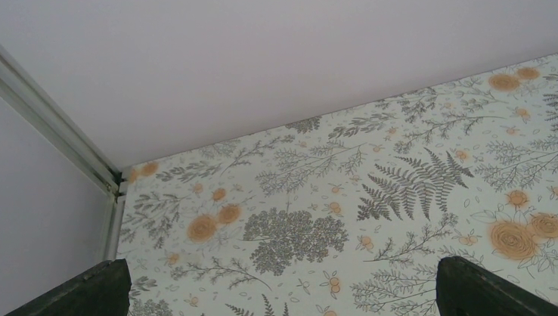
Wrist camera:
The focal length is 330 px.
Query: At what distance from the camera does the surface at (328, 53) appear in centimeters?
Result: Maybe 46.6 centimeters.
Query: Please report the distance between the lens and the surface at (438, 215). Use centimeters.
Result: Roughly 38.5 centimeters from the viewpoint.
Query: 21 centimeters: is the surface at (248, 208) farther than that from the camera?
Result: yes
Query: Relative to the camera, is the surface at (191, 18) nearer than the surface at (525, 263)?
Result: no
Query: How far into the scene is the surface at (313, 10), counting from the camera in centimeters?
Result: It's about 42.0 centimeters away.
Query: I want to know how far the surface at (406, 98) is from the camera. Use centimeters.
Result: The camera is 51.6 centimeters from the surface at (406, 98).
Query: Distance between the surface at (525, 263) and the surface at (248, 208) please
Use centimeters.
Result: roughly 31.5 centimeters
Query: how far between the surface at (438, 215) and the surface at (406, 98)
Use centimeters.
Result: Around 20.8 centimeters.
